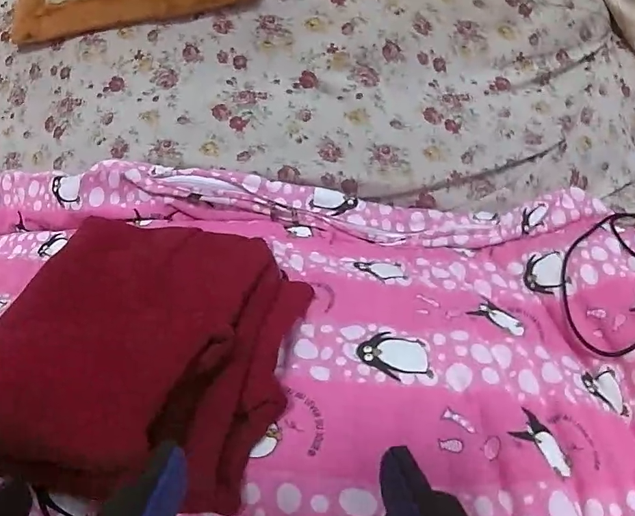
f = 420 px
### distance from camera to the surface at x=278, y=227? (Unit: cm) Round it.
45 centimeters

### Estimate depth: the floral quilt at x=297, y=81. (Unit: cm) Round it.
50 centimeters

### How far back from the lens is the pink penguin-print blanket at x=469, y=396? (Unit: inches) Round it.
9 inches

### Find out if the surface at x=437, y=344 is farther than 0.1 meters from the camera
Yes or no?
yes

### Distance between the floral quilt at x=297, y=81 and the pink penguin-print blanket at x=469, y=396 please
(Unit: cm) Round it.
42 centimeters

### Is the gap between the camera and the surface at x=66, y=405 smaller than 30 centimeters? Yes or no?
yes

